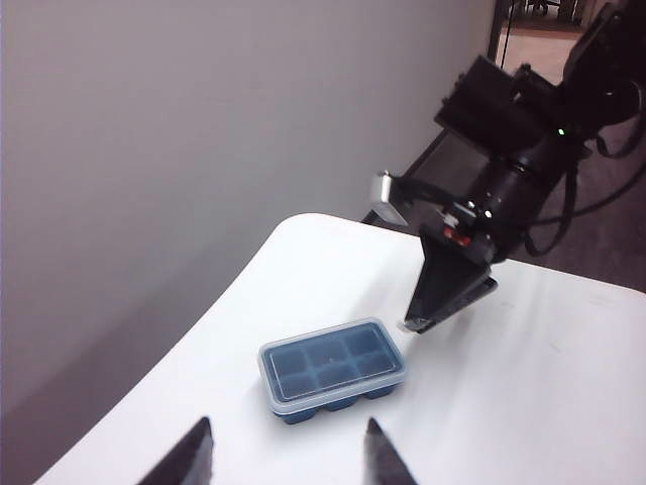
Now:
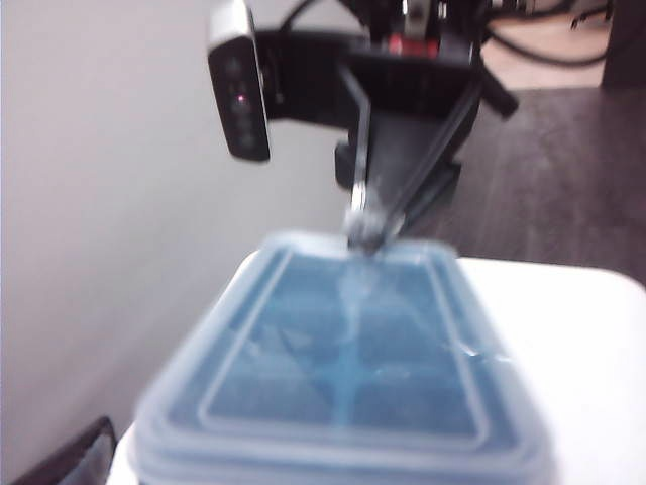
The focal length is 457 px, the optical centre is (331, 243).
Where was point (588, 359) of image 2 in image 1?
[616, 371]
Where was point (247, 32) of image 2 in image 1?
moved
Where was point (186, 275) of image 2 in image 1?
[213, 230]
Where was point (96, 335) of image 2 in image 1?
[122, 274]
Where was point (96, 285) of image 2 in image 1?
[129, 225]
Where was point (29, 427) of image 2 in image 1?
[47, 351]
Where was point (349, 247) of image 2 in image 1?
moved
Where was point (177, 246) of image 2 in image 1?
[209, 200]
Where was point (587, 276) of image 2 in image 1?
[624, 292]
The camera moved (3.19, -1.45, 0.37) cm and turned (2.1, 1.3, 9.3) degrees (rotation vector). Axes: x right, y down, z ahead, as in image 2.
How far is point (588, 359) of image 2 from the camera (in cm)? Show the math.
Same point in image 1: (616, 371)
Lens distortion: small
Without the rotation = (616, 371) rotated by (-2.1, -1.3, -9.3) degrees = (622, 340)
Shift in x = 622 − 588 = 34 px
Pixels from centre = 622 − 331 = 291 px
Depth = (focal length × move right − pixels from centre × move ahead) / shift = (457 × 3.19 − 291 × 0.37) / 34 = (1457.83 − 107.67) / 34 = 1350.16 / 34 = 39.7 cm
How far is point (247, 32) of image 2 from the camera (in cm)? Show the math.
Same point in image 1: it moved, so can't triangulate
Estimated depth ≈ 21.1 cm
